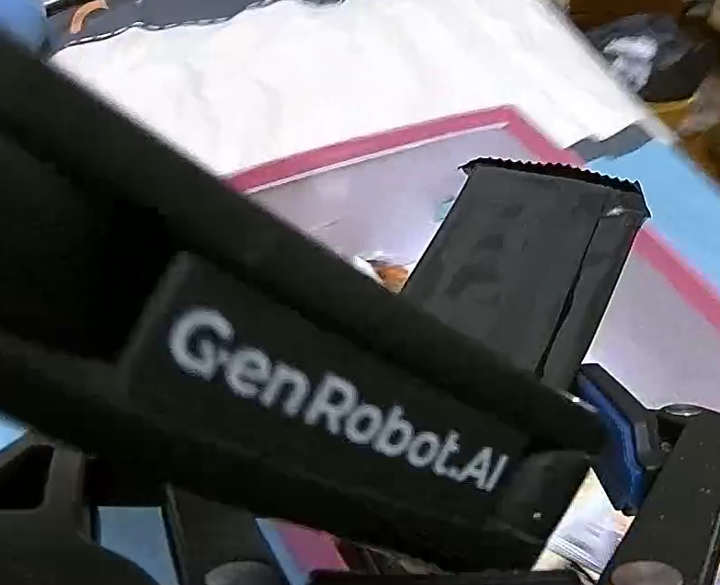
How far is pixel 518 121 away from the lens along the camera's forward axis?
355 mm

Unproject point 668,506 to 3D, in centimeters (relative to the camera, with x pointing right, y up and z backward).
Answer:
(3.5, -2.6, -7.1)

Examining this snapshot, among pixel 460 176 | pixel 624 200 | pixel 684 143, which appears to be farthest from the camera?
pixel 684 143

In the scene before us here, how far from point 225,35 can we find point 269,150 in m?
0.202

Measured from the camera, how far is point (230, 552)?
6.6 cm

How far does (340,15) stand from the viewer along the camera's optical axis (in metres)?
0.681

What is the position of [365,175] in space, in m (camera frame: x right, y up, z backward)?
(0.003, 0.062, -0.358)

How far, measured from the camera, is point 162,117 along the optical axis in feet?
1.806

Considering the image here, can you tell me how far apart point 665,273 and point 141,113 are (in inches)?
17.52

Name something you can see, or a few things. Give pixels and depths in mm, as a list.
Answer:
- pink box (690, 296): 285 mm

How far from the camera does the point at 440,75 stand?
608mm

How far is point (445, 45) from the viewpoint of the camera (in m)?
0.647

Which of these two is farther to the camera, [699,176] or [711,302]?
[699,176]

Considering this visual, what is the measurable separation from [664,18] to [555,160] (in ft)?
2.921

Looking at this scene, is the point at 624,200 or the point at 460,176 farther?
the point at 460,176

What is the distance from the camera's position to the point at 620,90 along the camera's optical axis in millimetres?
616

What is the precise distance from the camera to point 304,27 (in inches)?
26.02

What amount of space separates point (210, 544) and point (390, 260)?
13.68 inches
